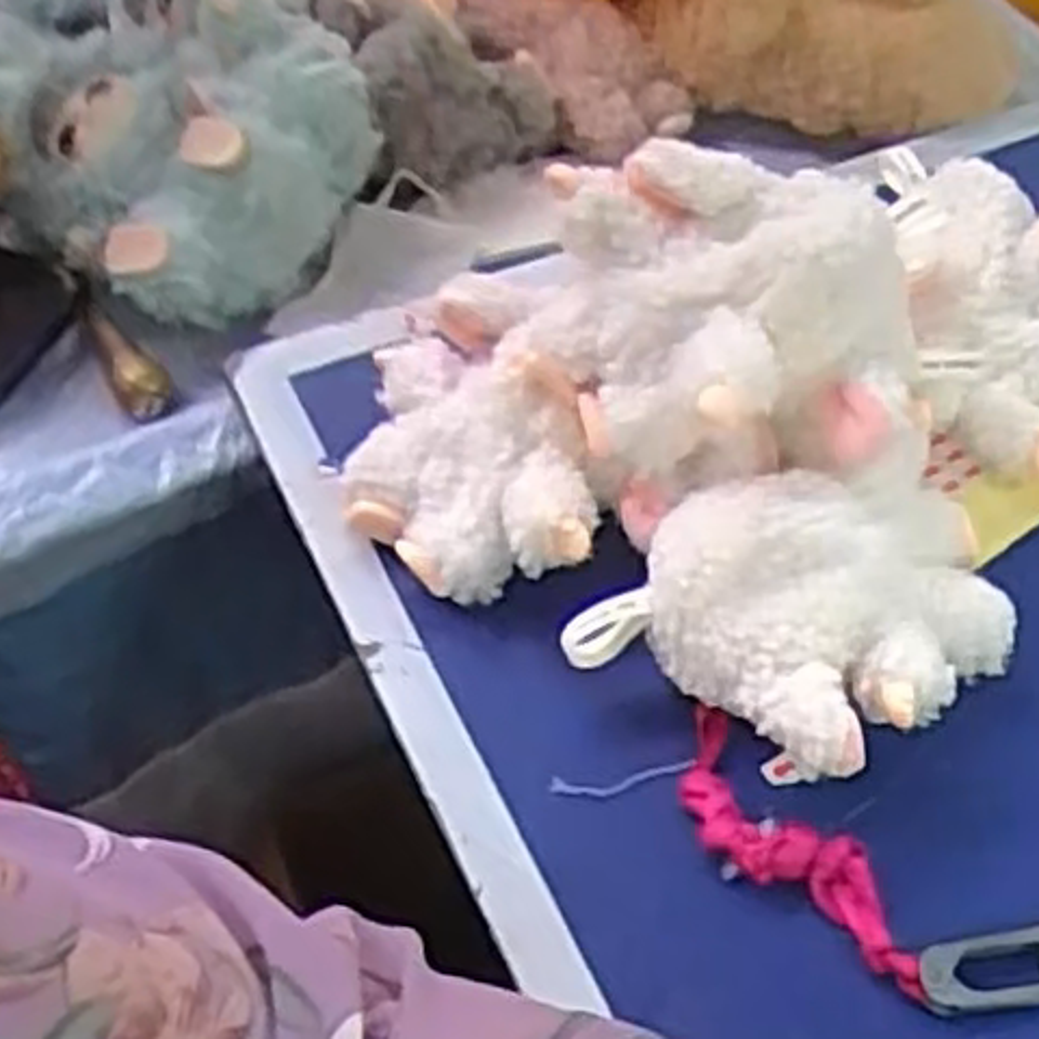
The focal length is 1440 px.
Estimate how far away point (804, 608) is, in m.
0.411
